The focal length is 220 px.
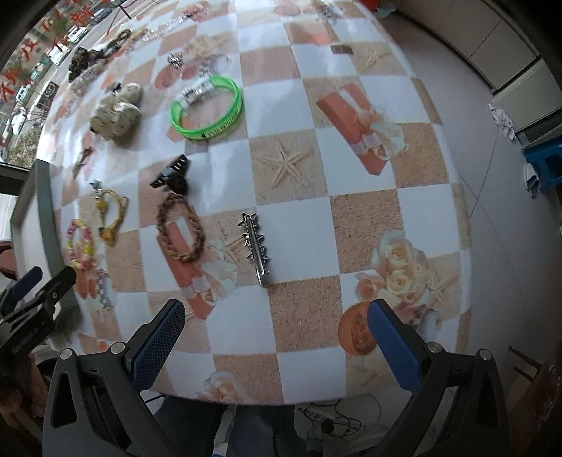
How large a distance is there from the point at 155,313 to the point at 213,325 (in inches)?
2.66

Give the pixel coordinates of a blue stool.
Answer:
(542,162)

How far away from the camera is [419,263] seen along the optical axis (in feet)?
0.53

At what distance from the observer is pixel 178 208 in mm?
189

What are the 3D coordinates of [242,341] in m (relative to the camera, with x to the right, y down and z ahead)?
(-0.030, 0.093, 0.181)

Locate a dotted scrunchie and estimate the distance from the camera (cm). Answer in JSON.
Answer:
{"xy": [117, 112], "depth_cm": 16.6}

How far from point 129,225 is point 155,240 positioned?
4.2cm

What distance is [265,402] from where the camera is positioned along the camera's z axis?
177 mm

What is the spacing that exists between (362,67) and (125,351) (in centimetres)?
30.3

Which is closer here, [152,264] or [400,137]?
[400,137]

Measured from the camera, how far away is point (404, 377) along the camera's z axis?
0.06 m

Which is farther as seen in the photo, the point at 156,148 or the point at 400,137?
the point at 156,148

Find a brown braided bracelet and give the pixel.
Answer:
(181, 229)

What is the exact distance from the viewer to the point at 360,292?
0.17 metres

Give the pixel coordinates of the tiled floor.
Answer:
(509, 210)

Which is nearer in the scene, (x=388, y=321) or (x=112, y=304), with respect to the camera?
(x=388, y=321)

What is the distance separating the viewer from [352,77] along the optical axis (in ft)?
0.56

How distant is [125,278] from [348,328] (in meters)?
0.23

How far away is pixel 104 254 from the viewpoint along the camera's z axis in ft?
0.65

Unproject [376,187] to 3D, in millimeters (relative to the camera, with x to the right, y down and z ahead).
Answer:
(88, -46, 170)

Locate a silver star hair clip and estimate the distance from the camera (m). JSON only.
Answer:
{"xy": [256, 248], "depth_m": 0.175}

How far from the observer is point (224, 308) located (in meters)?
0.18

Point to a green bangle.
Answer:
(207, 105)
